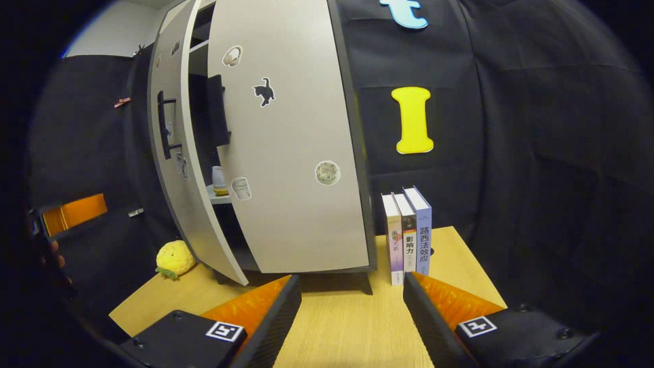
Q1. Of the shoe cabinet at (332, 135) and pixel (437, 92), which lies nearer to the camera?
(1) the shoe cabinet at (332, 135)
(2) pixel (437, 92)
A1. (1)

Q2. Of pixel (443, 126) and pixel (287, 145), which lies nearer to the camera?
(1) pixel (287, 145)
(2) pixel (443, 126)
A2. (1)

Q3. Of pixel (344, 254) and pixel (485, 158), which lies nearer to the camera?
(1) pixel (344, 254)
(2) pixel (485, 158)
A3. (1)

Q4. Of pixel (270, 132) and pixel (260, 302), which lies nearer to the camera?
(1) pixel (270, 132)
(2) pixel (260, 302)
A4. (2)

